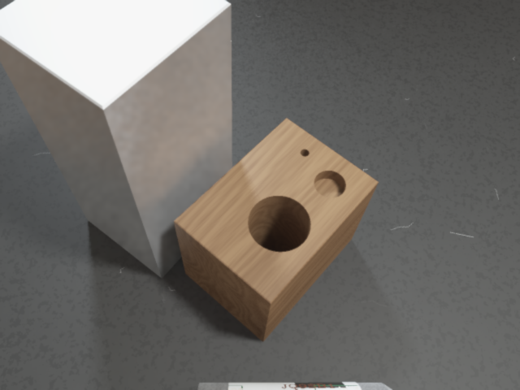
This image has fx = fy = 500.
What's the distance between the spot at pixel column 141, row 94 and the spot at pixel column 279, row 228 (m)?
0.14 m

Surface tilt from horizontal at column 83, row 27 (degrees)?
0 degrees

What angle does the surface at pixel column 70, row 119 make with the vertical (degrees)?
0 degrees

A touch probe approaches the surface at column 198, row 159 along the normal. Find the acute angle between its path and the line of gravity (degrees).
90 degrees

